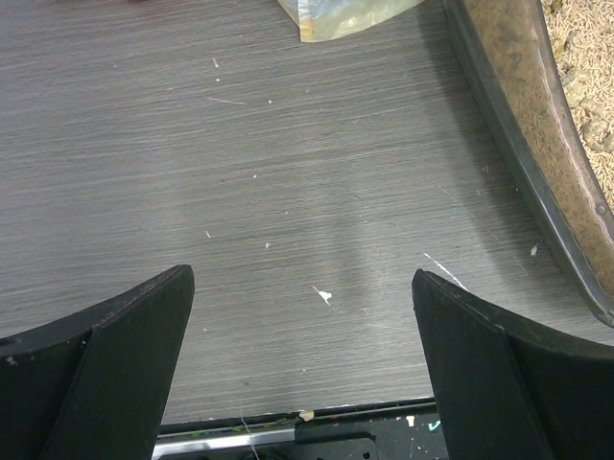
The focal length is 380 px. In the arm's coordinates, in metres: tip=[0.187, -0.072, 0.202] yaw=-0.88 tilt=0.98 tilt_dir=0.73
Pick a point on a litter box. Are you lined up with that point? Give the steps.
Litter box: at (500, 38)
Spot straight below the gripper: (315, 270)
Error right in the picture ≈ 0.134 m
Error up in the picture ≈ 0.168 m
Picture right, in the arm's axes = (cos(yaw), sin(yaw)) = (cos(-0.88), sin(-0.88)) = (0.637, -0.771)
Picture up, in the arm's axes = (-sin(yaw), cos(yaw)) = (0.771, 0.637)
Move = error right × picture right + error up × picture up = 0.134 × (0.637, -0.771) + 0.168 × (0.771, 0.637) = (0.215, 0.004) m
New position = tip + move = (0.187, -0.072) + (0.215, 0.004) = (0.402, -0.068) m
Length of the move = √(0.215² + 0.004²) = 0.215 m
Lined up (within 0.02 m)? 0.215 ≥ 0.02, so no
